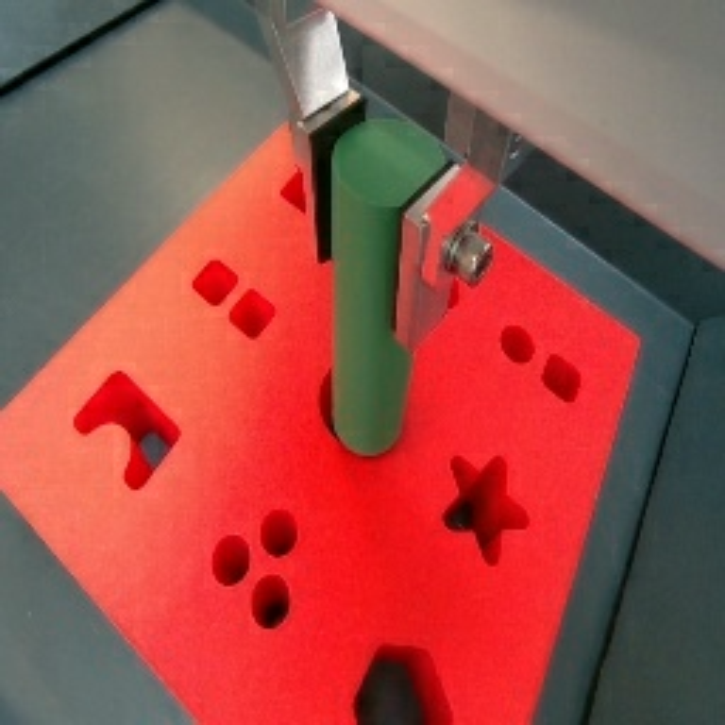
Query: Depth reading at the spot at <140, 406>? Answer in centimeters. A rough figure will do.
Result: 22
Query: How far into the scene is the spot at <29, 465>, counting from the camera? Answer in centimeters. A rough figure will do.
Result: 18
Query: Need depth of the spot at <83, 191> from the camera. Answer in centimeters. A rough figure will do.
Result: 31
